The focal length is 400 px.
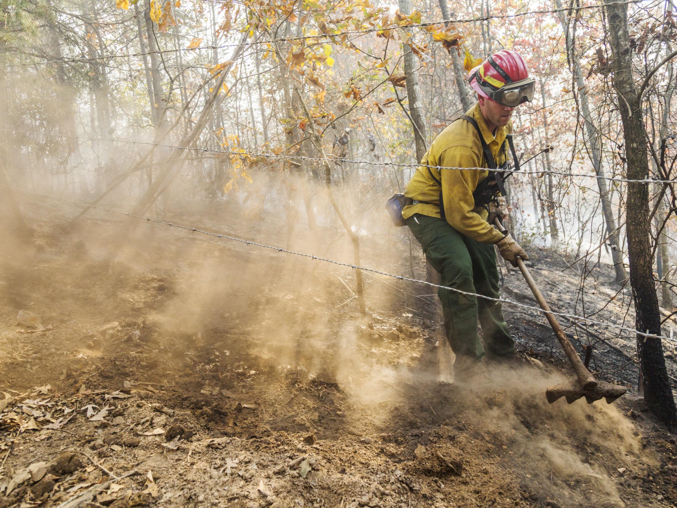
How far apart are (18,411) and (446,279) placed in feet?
10.2

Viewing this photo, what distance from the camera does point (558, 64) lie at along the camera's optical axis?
10573 millimetres

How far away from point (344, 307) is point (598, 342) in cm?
299

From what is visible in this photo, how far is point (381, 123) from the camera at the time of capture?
14637mm

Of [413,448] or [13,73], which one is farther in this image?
[13,73]

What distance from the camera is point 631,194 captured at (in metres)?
2.99

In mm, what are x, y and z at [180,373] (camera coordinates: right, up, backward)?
(-1303, -979, -3204)

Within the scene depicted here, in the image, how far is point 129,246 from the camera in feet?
20.2

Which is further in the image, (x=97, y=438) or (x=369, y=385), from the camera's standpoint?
(x=369, y=385)

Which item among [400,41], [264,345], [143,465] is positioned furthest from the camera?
[400,41]

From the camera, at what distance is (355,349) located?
411cm

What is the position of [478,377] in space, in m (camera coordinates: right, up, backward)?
(1.14, -1.01, -3.28)

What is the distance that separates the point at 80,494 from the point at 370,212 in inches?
417

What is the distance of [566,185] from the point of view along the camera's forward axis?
3389mm

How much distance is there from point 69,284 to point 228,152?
254 cm

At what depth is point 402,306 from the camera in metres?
5.52

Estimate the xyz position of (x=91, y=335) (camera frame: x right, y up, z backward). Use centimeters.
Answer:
(-222, -73, -348)

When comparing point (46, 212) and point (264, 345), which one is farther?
point (46, 212)

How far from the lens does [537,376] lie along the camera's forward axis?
3437mm

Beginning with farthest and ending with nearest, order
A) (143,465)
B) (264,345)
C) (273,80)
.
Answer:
(273,80) → (264,345) → (143,465)

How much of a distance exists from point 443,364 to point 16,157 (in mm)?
11484

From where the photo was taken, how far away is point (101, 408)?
2534 millimetres

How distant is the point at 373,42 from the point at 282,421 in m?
22.7
